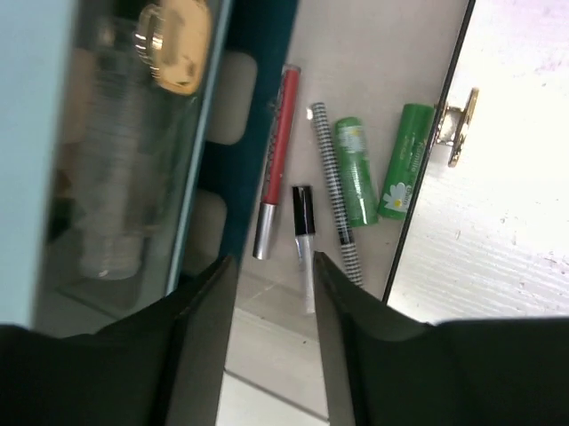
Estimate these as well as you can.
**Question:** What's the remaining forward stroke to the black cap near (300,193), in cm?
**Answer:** Approx. 8.7 cm.

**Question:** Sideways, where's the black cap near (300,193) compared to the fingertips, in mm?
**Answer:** Right: 16 mm.

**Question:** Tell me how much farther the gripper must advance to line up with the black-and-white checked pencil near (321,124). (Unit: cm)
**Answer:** Approx. 12.1 cm.

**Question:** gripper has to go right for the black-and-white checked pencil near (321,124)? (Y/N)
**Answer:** Y.

